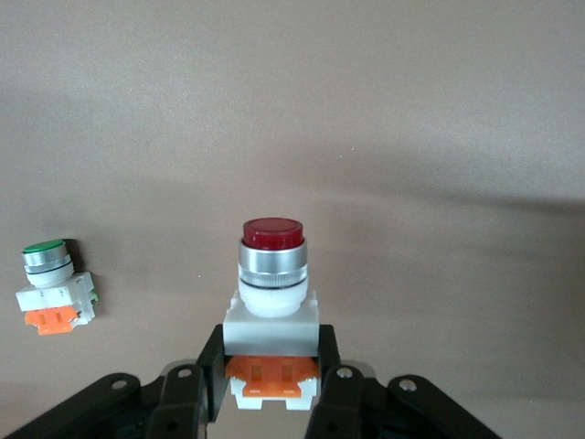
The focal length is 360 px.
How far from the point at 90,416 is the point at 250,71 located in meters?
0.209

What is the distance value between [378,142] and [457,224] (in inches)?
3.40

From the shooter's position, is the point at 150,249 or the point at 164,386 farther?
the point at 150,249

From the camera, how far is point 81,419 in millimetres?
93

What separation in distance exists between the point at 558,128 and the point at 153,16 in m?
0.285

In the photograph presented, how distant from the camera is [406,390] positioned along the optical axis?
106 mm

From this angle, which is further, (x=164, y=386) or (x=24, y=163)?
(x=24, y=163)

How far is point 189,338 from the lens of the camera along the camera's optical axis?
0.282 m

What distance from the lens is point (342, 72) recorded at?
0.236 meters

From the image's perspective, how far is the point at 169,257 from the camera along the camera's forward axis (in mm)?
266

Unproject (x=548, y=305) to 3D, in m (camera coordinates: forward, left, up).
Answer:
(0.281, -0.203, -0.065)

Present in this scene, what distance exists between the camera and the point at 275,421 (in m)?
0.303

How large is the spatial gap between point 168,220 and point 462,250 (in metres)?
0.221

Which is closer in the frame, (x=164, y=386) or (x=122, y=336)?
(x=164, y=386)

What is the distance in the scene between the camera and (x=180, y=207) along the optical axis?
0.841 feet

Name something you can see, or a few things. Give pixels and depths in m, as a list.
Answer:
- red button (271, 275): 0.132 m
- green button (54, 286): 0.242 m

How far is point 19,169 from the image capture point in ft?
0.813

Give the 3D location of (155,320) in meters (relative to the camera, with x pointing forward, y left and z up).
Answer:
(0.278, 0.110, -0.077)
